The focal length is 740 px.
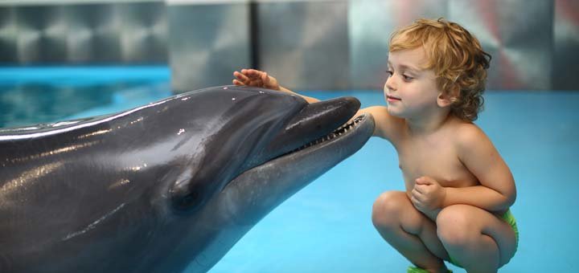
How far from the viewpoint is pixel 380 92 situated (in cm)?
969

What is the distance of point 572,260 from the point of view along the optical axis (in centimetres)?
346

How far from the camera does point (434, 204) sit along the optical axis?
2.88 m

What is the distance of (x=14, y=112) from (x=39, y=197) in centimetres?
751

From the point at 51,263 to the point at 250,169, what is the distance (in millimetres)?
653

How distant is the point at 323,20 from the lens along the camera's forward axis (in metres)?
10.4

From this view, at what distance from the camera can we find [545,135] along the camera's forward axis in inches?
251

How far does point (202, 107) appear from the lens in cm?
229

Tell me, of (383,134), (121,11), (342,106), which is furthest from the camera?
(121,11)

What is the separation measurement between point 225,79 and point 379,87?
84.1 inches

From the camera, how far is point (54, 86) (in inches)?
506

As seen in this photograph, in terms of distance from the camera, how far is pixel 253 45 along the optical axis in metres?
10.6

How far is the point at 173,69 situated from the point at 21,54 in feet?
26.5

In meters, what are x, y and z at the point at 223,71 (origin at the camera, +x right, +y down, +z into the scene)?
(-0.91, -0.91, 10.29)

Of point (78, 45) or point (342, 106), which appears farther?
point (78, 45)

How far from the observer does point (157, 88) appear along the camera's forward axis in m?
11.4

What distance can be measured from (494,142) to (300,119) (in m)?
4.03

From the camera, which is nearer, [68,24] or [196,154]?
[196,154]

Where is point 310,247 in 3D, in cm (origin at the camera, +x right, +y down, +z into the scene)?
(11, 57, 380)

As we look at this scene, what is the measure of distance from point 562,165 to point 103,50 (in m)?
12.9

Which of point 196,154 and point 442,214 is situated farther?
point 442,214

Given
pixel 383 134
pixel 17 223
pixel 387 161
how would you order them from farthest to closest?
pixel 387 161, pixel 383 134, pixel 17 223

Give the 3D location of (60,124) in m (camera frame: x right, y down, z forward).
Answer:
(-0.76, -0.04, 2.45)
